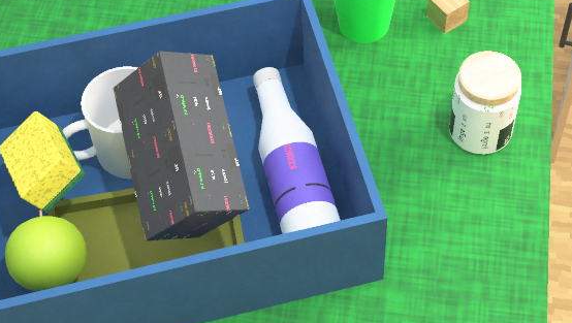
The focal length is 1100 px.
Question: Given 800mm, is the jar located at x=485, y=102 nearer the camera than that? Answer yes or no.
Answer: No

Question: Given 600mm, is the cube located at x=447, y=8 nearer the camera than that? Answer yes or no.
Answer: No

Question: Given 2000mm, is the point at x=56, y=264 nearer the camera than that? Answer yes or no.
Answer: Yes

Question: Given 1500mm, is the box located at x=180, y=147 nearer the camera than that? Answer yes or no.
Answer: Yes

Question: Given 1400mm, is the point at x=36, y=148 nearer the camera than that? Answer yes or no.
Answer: Yes

